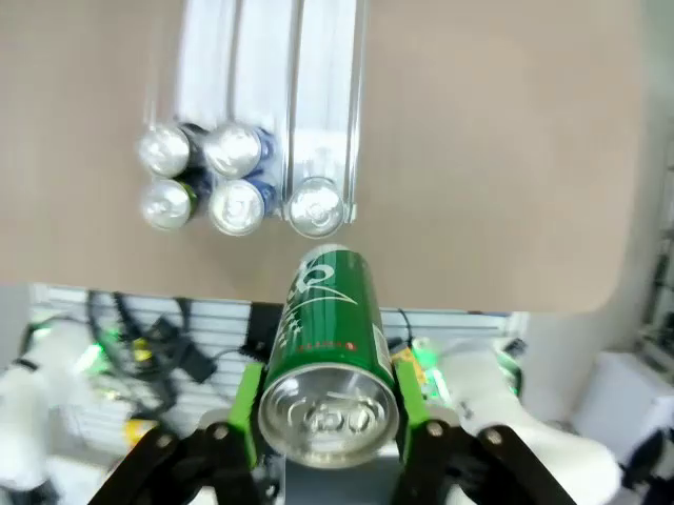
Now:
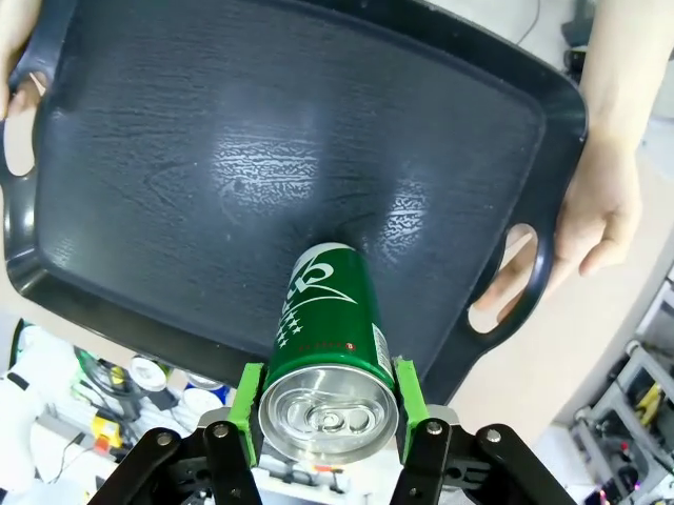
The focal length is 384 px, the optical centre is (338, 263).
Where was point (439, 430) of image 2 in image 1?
on the gripper
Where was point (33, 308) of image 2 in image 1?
[36, 260]
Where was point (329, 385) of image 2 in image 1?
moved
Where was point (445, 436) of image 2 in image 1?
on the gripper
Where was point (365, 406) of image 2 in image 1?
moved
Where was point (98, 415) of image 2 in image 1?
[128, 416]
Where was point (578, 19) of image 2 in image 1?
out of view
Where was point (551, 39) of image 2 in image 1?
out of view
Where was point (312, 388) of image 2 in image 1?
moved
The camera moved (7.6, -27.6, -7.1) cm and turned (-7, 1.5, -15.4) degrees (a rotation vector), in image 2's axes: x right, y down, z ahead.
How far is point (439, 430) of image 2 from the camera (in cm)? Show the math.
Same point in image 1: it moves with the camera, so can't triangulate
Depth by eye ≈ 9.4 cm
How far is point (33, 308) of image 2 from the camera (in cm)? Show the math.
Same point in image 1: (36, 260)
Lens distortion: too large to triangulate
Depth by eye ≈ 53.2 cm
